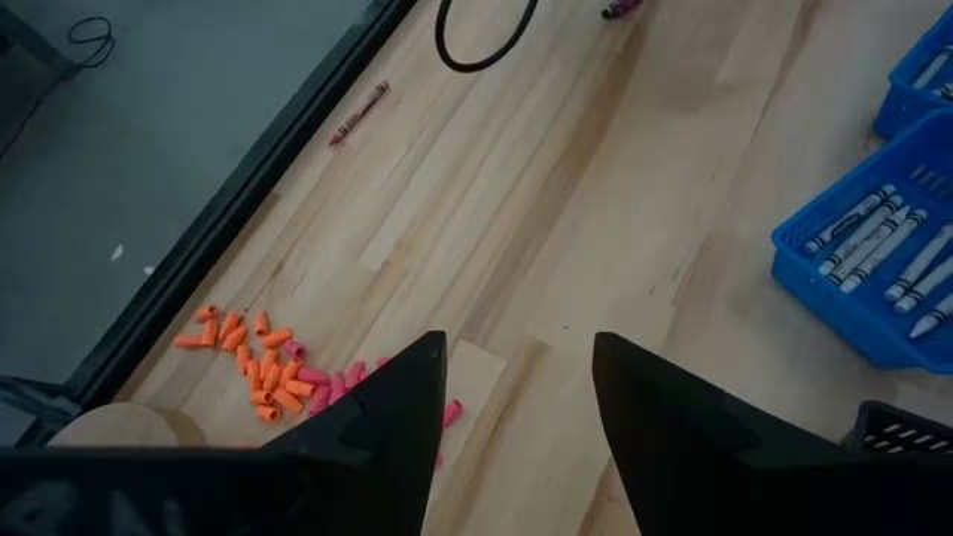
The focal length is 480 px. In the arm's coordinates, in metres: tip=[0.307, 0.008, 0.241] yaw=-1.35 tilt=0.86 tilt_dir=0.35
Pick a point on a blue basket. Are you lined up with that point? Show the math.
Blue basket: at (858, 313)
Where the gripper would land if lowered vertically: (554, 472)
Error right in the picture: about 0.187 m
Error up in the picture: about 0.077 m
Picture right, in the arm's axes = (cos(yaw), sin(yaw)) = (cos(-1.35), sin(-1.35)) = (0.219, -0.976)
Picture up, in the arm's axes = (-sin(yaw), cos(yaw)) = (0.976, 0.219)
Move = error right * picture right + error up * picture up = 0.187 * (0.219, -0.976) + 0.077 * (0.976, 0.219) = (0.116, -0.166) m
Goal = tip + move = (0.307, 0.008) + (0.116, -0.166) = (0.423, -0.158) m
Length of the move = sqrt(0.116^2 + (-0.166)^2) = 0.203 m
Lined up (within 0.02 m)? 0.203 >= 0.02, so no
